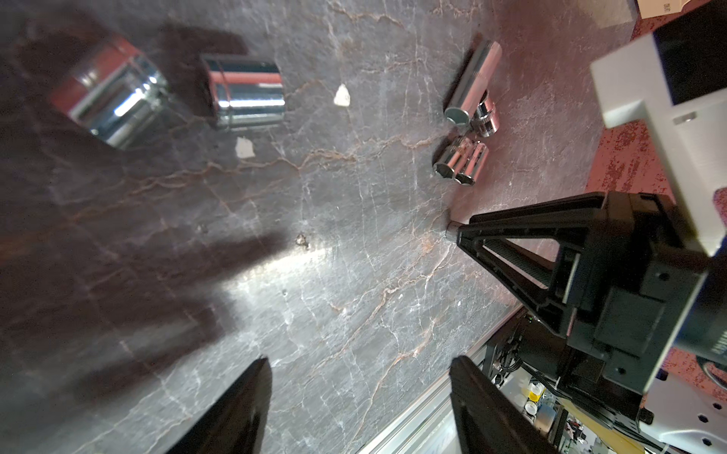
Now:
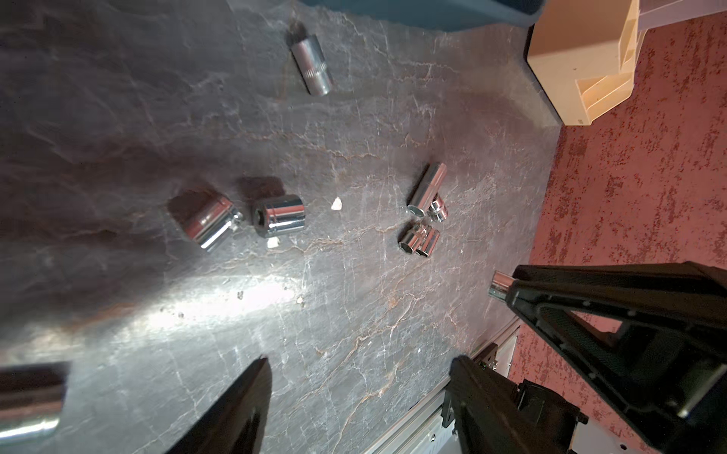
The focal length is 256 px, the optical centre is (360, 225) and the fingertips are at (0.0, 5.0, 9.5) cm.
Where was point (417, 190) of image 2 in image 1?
[458, 87]
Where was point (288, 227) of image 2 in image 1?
[254, 112]
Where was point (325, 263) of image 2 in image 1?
[332, 189]
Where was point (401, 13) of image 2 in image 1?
out of view
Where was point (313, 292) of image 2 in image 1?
[319, 229]
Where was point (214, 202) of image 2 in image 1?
[103, 46]
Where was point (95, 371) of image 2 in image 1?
out of view
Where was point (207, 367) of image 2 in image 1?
[170, 334]
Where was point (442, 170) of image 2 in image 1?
[495, 53]
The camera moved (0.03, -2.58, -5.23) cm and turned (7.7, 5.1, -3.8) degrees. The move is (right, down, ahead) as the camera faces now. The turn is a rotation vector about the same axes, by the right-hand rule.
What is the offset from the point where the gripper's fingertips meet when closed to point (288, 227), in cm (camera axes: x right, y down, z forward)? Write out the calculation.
In image 1: (254, 112)
Lens distortion: small
Without the rotation = (254, 112) rotated by (-7.7, -5.1, 3.8) degrees = (239, 140)
Shift in y = 140 - 227 = -87 px
Pixels from centre = 140 - 225 = -85 px
Depth = (focal length * move down - pixels from centre * move ahead) / shift = (256 * (-2.58) - (-85) * (-5.23)) / (-87) = (-660.48 - 444.55) / (-87) = -1105.03 / (-87) = 12.7 cm
Right of the camera = (x - centre x) * depth / focal length = (288 - 360) * 12.7 / 256 = -3.6 cm
Down from the camera = (y - centre y) * depth / focal length = (227 - 225) * 12.7 / 256 = 0.1 cm
Offset = (right, down, depth) - fingertips = (-3.6, 0.1, 12.7) - (0.0, 5.0, 9.5) = (-3.6, -4.9, 3.2) cm
Between the fingers? no
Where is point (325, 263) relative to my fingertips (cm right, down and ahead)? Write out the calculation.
In image 1: (332, 189)
Lens distortion: small, but non-square pixels can throw off triangulation
Depth by eye ~ 17.5 cm
Right of the camera = (x - centre x) * depth / focal length = (325 - 360) * 17.5 / 256 = -2.4 cm
Down from the camera = (y - centre y) * depth / focal length = (263 - 225) * 17.5 / 256 = 2.6 cm
Offset = (right, down, depth) - fingertips = (-2.4, 2.6, 17.5) - (0.0, 5.0, 9.5) = (-2.4, -2.4, 8.0) cm
Between the fingers? no
